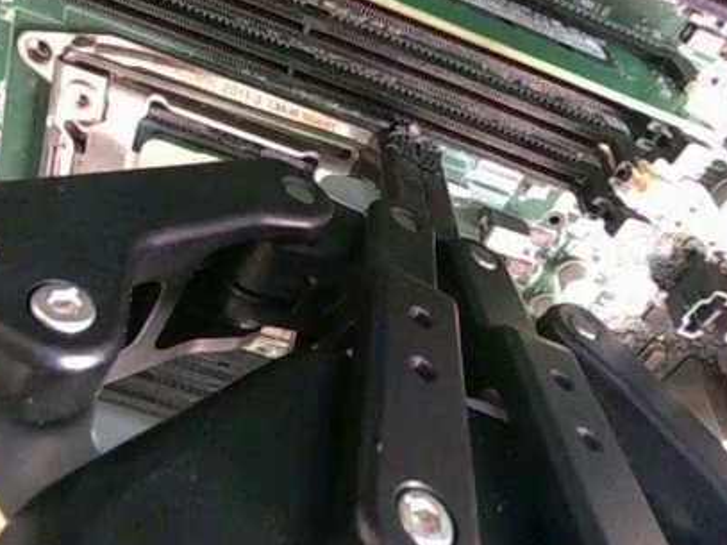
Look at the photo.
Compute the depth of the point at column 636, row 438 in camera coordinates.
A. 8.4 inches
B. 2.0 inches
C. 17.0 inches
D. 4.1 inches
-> D
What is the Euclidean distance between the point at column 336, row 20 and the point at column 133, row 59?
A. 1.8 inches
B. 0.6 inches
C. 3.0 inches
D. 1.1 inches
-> A
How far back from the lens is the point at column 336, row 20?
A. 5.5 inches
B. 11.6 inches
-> A
